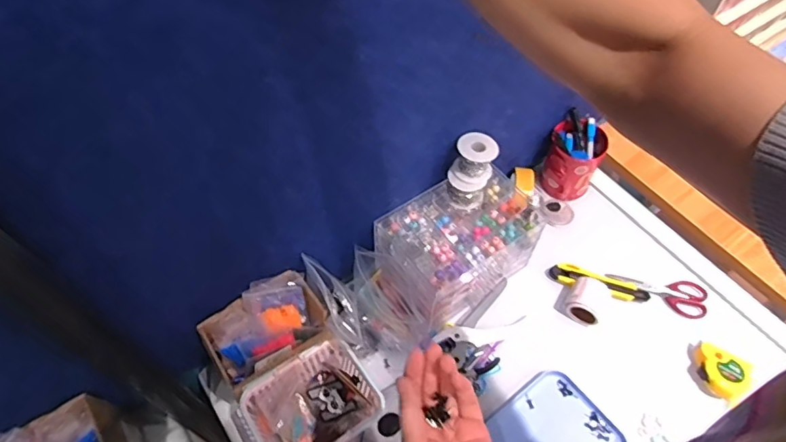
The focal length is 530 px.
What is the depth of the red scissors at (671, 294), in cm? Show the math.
Opposite edges: (608, 273), (699, 318)
True size parallel to the image plane ≈ 16.3 cm
Size in pixels = √((699 - 608)² + (318 - 273)²) = 102 px
Distance from the camera = focal length × true size / size in pixels = 530 × 16.3 / 102 = 84.7 cm
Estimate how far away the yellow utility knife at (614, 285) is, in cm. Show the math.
Opposite edges: (548, 269), (650, 298)
True size parallel to the image plane ≈ 17.0 cm
Size in pixels = √((650 - 548)² + (298 - 269)²) = 106 px
Distance from the camera = focal length × true size / size in pixels = 530 × 17.0 / 106 = 85.0 cm
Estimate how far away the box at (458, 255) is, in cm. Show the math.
Opposite edges: (418, 282), (533, 193)
True size parallel to the image plane ≈ 22.7 cm
Size in pixels = √((533 - 418)² + (282 - 193)²) = 145 px
Distance from the camera = focal length × true size / size in pixels = 530 × 22.7 / 145 = 83.0 cm
